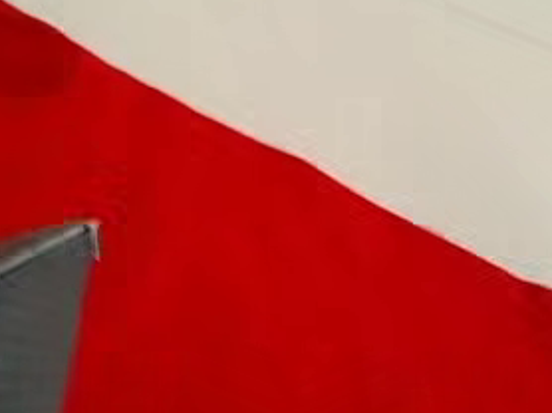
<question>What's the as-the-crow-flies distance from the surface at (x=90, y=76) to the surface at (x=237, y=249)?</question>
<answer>80 millimeters</answer>
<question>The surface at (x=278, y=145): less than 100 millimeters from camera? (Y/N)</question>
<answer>N</answer>
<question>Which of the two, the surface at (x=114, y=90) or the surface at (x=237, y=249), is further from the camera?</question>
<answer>the surface at (x=114, y=90)</answer>
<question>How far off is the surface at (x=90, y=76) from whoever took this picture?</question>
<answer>242 millimeters</answer>
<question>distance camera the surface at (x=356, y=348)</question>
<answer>187 millimeters</answer>
